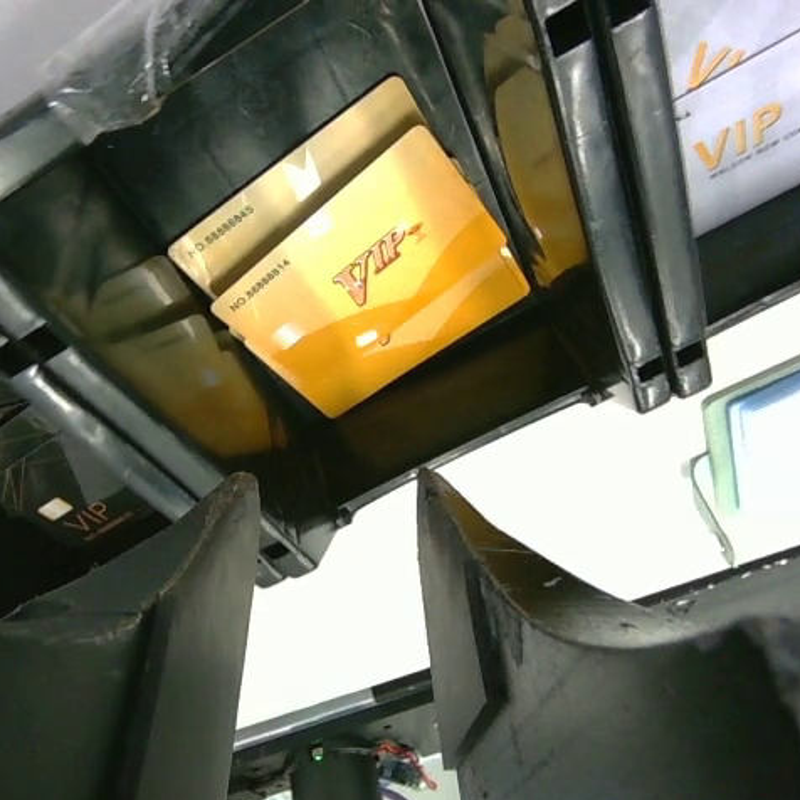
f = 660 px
(1) Tapping the gold card at 231,239 on its left side as the camera sees it: will that move the gold card at 231,239 away from the tan-orange credit card at 402,264?
Solution: no
(2) A crop window is centered on the tan-orange credit card at 402,264. To re-center it on the gold card at 231,239, which way should it slide, left or right?
Solution: left
